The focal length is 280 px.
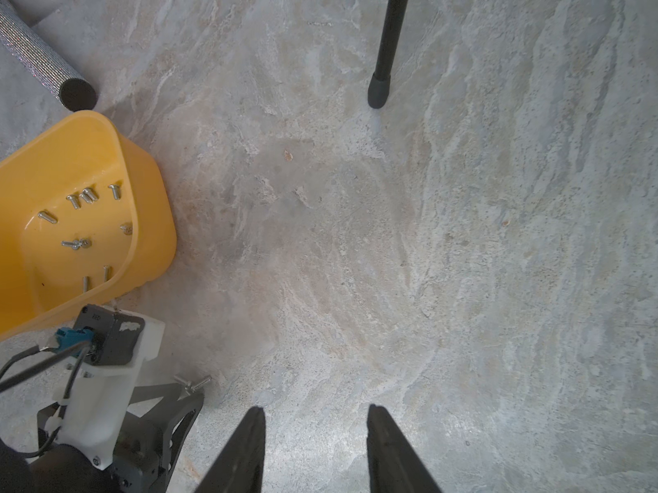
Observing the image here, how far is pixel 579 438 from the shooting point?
0.696 feet

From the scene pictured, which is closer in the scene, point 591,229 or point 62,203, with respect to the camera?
point 591,229

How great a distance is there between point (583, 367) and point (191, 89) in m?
0.445

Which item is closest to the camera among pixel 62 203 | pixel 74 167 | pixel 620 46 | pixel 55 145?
pixel 620 46

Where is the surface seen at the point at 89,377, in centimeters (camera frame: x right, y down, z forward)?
(-16.0, 8.2, 17.3)

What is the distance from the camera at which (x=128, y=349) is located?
184 mm

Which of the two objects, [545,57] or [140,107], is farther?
[140,107]

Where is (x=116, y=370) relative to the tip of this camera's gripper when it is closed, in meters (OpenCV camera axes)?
(-0.137, 0.022, 0.081)

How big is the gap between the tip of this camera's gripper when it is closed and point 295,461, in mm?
210

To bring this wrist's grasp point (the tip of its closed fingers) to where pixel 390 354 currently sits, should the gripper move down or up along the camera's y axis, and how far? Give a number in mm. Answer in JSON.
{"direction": "down", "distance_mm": 35}

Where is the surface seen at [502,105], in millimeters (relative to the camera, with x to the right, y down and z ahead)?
(146, -111, 248)

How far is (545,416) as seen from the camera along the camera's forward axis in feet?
0.714

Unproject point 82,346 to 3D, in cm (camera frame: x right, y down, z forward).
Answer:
(-15.5, 5.9, 16.4)

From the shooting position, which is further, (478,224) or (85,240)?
(85,240)

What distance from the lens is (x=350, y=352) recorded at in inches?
9.92

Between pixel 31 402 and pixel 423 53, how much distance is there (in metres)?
0.586

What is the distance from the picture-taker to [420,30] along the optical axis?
0.269 m

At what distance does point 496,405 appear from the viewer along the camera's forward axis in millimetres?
225

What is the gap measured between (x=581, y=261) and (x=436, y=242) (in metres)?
0.106

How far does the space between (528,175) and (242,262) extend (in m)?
0.267

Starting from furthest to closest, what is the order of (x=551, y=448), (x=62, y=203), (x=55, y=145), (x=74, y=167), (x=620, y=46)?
(x=62, y=203), (x=74, y=167), (x=55, y=145), (x=620, y=46), (x=551, y=448)

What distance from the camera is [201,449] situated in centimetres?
27.1

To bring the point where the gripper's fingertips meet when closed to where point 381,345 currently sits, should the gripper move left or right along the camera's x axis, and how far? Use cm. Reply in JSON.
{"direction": "right", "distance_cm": 5.0}

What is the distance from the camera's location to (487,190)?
0.244 m

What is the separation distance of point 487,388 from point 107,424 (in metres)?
0.283

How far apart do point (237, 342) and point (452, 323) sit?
0.204m

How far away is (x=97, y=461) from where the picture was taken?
0.574 feet
